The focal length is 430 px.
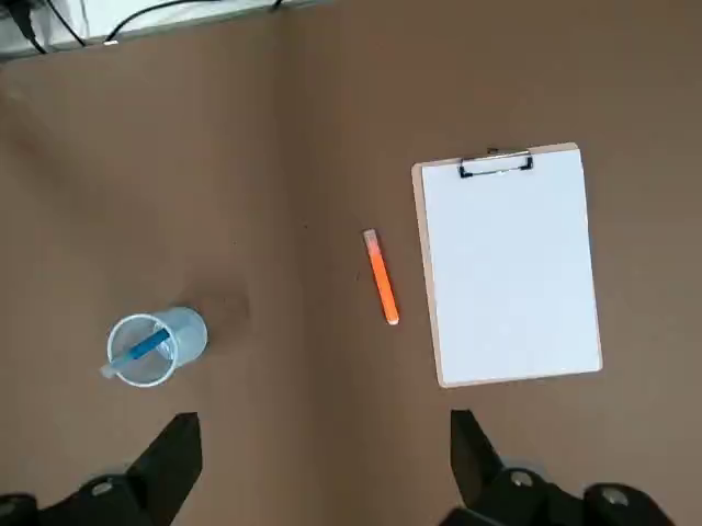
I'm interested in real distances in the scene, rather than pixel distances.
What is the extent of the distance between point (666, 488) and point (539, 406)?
0.200 meters

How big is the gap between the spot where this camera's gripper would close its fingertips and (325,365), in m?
0.450

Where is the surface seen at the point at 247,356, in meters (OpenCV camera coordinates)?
(-0.149, 0.131, 0.602)

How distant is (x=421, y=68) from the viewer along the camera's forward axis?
0.578 m

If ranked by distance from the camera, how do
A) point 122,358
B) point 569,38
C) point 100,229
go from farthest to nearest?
point 100,229 > point 569,38 > point 122,358

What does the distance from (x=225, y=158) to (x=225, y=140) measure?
0.025 m

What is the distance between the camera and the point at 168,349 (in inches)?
22.60

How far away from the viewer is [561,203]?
57.0 centimetres

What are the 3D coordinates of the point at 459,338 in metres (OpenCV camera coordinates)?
(0.146, 0.101, 0.583)

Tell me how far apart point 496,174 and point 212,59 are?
428mm

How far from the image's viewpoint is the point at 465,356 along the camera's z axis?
1.913ft

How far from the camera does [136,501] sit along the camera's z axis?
0.096m

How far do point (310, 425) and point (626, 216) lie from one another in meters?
0.519

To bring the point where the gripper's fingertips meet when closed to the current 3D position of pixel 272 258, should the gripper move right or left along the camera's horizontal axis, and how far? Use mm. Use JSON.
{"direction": "left", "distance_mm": 103}

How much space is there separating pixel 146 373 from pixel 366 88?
0.473 metres

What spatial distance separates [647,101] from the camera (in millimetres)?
560

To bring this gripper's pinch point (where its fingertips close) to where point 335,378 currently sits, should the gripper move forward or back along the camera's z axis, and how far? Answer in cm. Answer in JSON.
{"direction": "forward", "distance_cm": 44.0}

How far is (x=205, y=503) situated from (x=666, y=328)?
0.688 m

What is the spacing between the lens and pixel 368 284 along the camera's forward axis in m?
0.589

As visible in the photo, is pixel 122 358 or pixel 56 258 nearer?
pixel 122 358

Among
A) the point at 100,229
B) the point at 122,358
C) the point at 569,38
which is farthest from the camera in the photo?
the point at 100,229

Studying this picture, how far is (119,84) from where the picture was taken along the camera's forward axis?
605 millimetres

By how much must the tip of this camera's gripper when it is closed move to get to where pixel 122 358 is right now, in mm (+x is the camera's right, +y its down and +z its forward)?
(-265, 57, 346)

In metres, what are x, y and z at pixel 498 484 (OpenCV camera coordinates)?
(0.033, 0.049, 0.094)

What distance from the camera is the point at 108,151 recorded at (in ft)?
1.995
